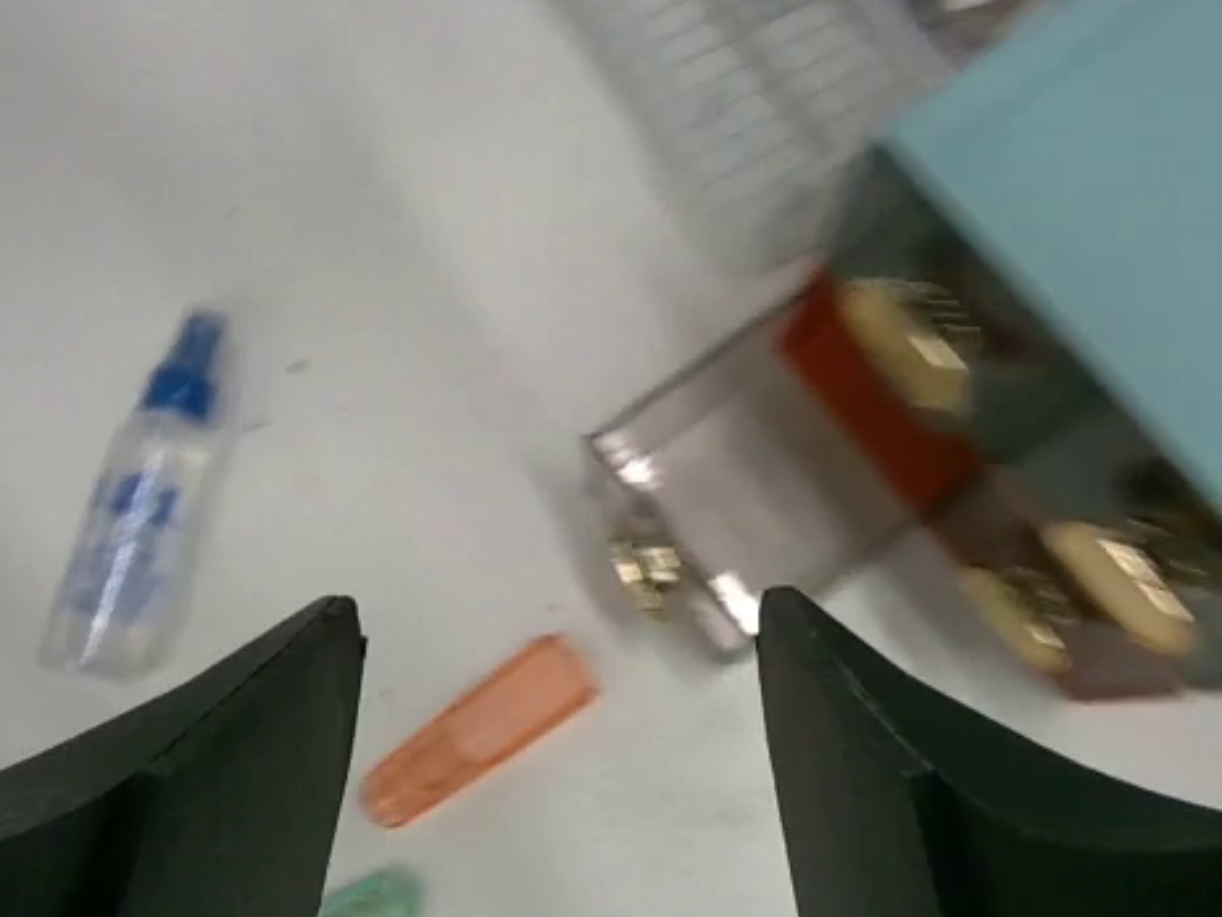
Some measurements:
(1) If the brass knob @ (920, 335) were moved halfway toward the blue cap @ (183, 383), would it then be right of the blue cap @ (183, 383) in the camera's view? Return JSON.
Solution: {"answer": "yes"}
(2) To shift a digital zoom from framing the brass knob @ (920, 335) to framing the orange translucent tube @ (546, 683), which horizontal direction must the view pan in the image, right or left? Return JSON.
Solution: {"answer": "left"}
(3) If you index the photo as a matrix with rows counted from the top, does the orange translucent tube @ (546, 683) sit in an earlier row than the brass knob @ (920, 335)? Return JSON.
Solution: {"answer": "no"}
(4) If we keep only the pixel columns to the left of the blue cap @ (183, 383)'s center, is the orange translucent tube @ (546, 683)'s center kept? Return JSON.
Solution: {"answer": "no"}
